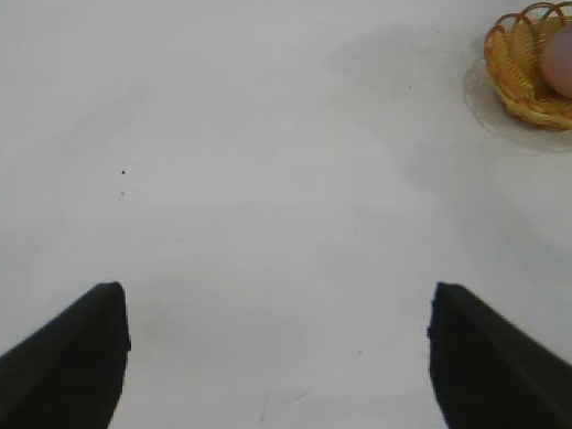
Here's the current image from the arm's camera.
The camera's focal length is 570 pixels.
So how far away from us is the basket at (x=520, y=67) in this picture? Measure in centimeters. A rough figure will do.
=> It's roughly 46 cm from the lens.
Which is further into the scene, the point at (x=483, y=147) or the point at (x=399, y=417)?
=> The more distant is the point at (x=483, y=147).
Can you estimate how far the basket at (x=520, y=67) is from the point at (x=494, y=326)? Measure in centimeters. A rough figure will do.
=> Close to 42 cm.
I'm trying to tell which is farther from the camera, the point at (x=494, y=326) or the point at (x=301, y=96).
=> The point at (x=301, y=96), by depth.
How far does the camera sit from the point at (x=31, y=373)? Measure in centimeters. A rough figure will do.
=> 9 cm, roughly.
Estimate the true distance between the point at (x=502, y=288) and the point at (x=267, y=186). Measure in centimeters. A rough figure will do.
=> Roughly 18 cm in a straight line.
